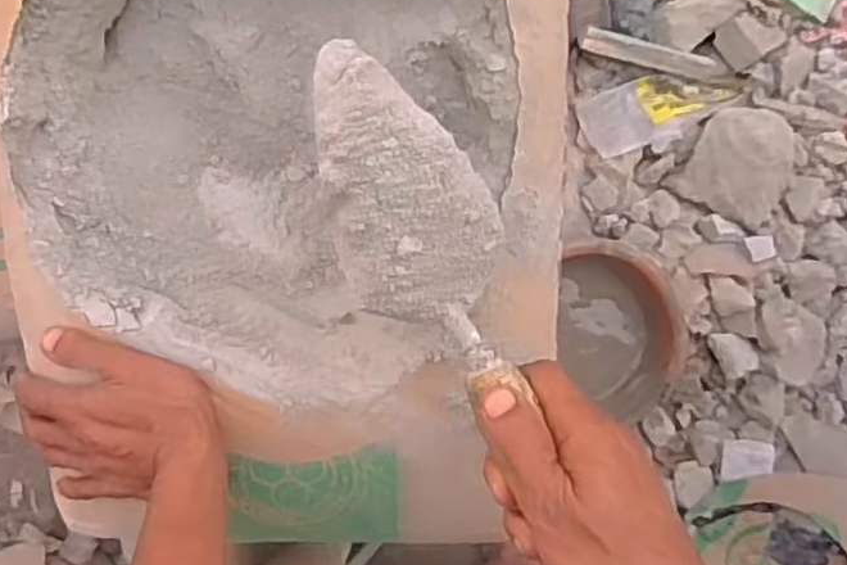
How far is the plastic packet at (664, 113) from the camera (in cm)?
112.6
